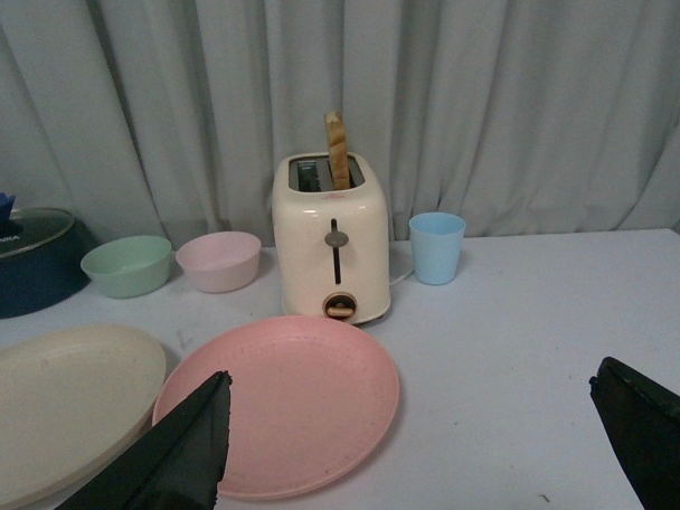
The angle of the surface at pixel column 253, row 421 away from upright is 89 deg.
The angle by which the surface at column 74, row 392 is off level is 1 deg.
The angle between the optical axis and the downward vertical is 62 deg.
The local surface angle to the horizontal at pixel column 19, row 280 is 84 deg.
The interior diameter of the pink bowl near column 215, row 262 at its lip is 111 mm.
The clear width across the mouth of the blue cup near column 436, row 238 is 80 mm.
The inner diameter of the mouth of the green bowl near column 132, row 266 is 114 mm.
